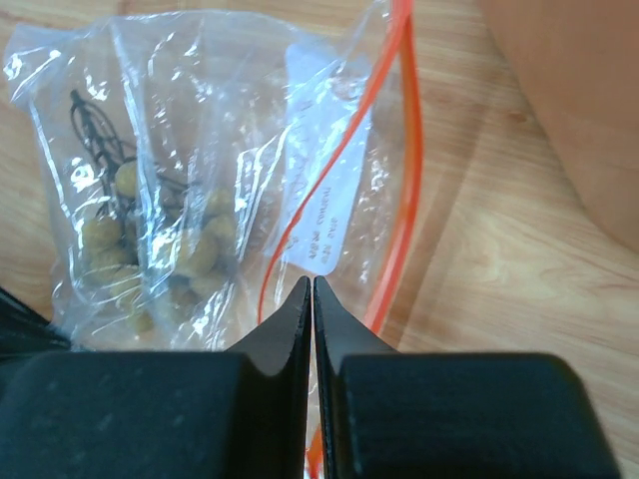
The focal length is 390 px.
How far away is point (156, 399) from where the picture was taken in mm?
32

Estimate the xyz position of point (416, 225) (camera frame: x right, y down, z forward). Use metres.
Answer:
(0.062, -0.008, 0.235)

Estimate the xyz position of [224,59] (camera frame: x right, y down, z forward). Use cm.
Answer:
(-6.9, -13.5, 29.0)

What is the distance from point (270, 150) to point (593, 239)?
0.196 meters

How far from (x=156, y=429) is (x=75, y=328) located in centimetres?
31.1

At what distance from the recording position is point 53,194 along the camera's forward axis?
33.5cm

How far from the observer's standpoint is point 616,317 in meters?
0.193

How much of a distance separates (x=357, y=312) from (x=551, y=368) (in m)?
0.206

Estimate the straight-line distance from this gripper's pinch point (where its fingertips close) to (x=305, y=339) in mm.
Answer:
49

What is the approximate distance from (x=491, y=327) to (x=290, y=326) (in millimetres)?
155

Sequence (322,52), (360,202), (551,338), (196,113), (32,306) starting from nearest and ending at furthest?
(551,338)
(360,202)
(322,52)
(196,113)
(32,306)

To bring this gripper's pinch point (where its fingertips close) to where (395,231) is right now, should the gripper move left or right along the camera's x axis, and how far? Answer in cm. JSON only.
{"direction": "right", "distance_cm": 5.0}

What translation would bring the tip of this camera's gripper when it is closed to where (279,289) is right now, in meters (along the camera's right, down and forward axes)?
(-0.022, 0.014, 0.104)

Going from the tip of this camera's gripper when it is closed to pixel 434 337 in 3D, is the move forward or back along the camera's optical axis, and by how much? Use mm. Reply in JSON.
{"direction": "forward", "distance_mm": 70}

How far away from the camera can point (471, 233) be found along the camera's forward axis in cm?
22.4

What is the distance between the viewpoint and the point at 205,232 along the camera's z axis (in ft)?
0.875

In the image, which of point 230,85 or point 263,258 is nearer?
point 263,258

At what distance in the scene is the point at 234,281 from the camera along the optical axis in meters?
0.262

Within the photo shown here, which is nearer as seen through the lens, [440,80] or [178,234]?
[440,80]

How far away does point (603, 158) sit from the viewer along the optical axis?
14.9 cm

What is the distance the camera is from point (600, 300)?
197 millimetres

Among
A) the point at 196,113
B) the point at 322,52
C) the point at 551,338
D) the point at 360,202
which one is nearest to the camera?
the point at 551,338

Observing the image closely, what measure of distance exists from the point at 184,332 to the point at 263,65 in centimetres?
19.7

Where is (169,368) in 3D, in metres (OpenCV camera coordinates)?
(-0.013, 0.011, 0.033)

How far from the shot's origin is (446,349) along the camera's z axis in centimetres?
21.6

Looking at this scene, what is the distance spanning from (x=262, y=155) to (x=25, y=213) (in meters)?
0.251

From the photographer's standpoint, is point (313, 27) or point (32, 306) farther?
point (32, 306)
